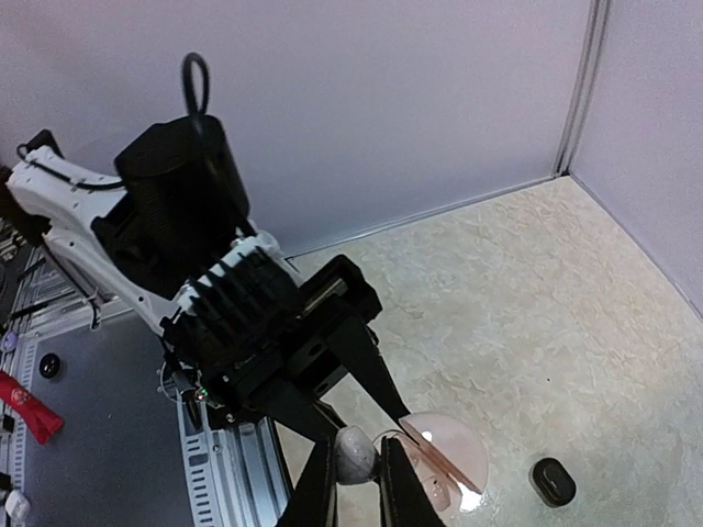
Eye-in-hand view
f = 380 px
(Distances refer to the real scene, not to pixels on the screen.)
The distance from pixel (96,122) to pixel (218,477) is 49.6 centimeters.
The distance from the camera to pixel (96,122) comes out to 40.0 centimeters.
The actual distance between pixel (163,237) and pixel (505,168) is close to 69.6 centimeters.
